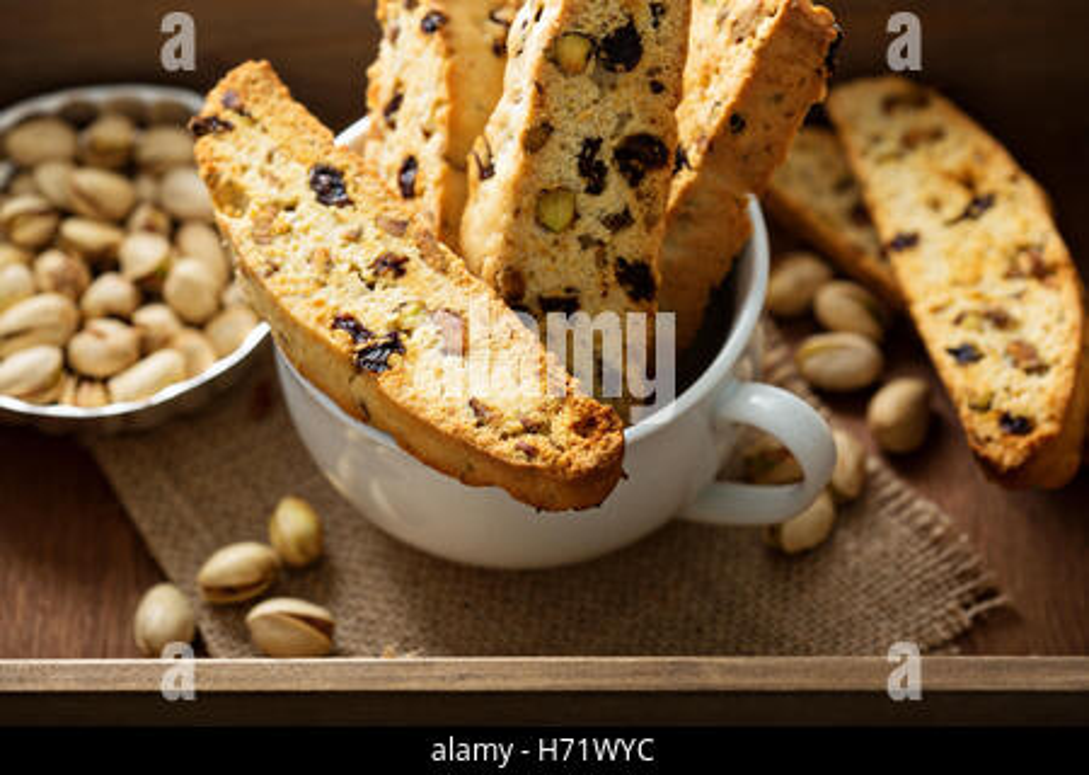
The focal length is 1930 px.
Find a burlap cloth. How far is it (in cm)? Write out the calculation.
Location: (543, 611)
Edge pixels: (129, 509), (993, 604)
Apparent span = sqrt((993 - 129)**2 + (604 - 509)**2) = 869 px
Physical span ~ 21.7 cm
Distance from the camera = focal length * physical span / apparent span = 1930 * 21.7 / 869 = 48.2 cm
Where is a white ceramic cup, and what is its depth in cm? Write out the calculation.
Location: (649, 458)
Edge pixels: (344, 492), (828, 429)
Apparent span = sqrt((828 - 344)**2 + (492 - 429)**2) = 488 px
Physical span ~ 11.0 cm
Distance from the camera = focal length * physical span / apparent span = 1930 * 11.0 / 488 = 43.5 cm
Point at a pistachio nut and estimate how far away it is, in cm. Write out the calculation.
Location: (291, 628)
Edge pixels: (248, 623), (332, 633)
Apparent span = sqrt((332 - 248)**2 + (633 - 623)**2) = 85 px
Physical span ~ 2.0 cm
Distance from the camera = focal length * physical span / apparent span = 1930 * 2.0 / 85 = 45.4 cm
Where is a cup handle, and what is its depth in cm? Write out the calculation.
Location: (790, 434)
Edge pixels: (734, 524), (797, 398)
Apparent span = sqrt((797 - 734)**2 + (524 - 398)**2) = 141 px
Physical span ~ 3.1 cm
Distance from the camera = focal length * physical span / apparent span = 1930 * 3.1 / 141 = 42.4 cm
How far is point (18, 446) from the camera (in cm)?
50.8
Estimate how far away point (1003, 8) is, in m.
0.541
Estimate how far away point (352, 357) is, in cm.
39.9
